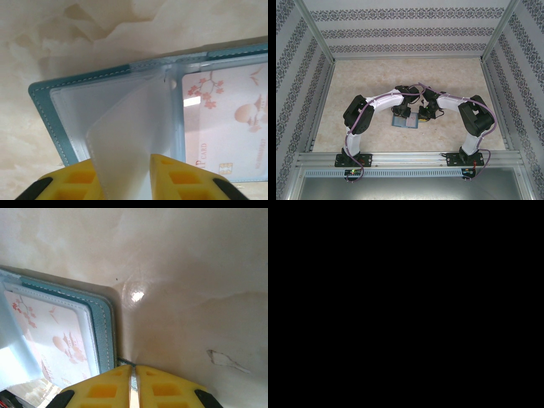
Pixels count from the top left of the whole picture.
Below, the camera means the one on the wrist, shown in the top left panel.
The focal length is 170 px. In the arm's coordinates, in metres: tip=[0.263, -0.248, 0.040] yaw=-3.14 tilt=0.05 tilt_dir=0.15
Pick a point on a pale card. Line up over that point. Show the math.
Pale card: at (226, 125)
Where the gripper would land: (134, 131)
Gap right in the image ≈ 0.056 m
Gap up in the image ≈ 0.015 m
Image right, in the arm's axes = (cos(yaw), sin(yaw)) = (cos(-3.14), sin(-3.14)) = (-1.000, -0.002)
Image up, in the arm's axes = (-sin(yaw), cos(yaw)) = (0.002, -1.000)
Move = gap right × image right + gap up × image up = 0.056 × (-1.000, -0.002) + 0.015 × (0.002, -1.000) = (-0.056, -0.015) m
Target = tip + move = (0.263, -0.248) + (-0.056, -0.015) = (0.207, -0.263) m
Length of the move = √((-0.056)² + (-0.015)²) = 0.058 m
Lined up to begin with (within 0.02 m)? 0.058 ≥ 0.02, so no
